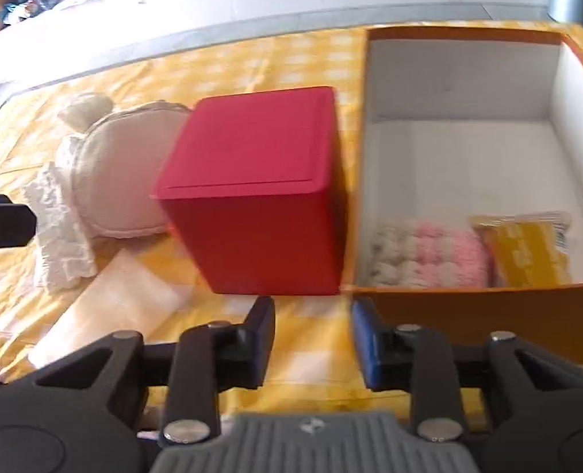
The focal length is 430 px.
**How far away does the orange box near (523,318) sit from the point where this was shot?**
Approximately 0.215 m

**Please identify which of the spot at pixel (360,8) and the spot at pixel (292,101) is nearest the camera.**
The spot at pixel (292,101)

**For my depth test, please say which of the spot at pixel (355,73) and the spot at pixel (328,185) is the farther object.**
The spot at pixel (355,73)

**Checking: how far is the spot at pixel (79,309) from my camera right now?**
Approximately 0.368 m

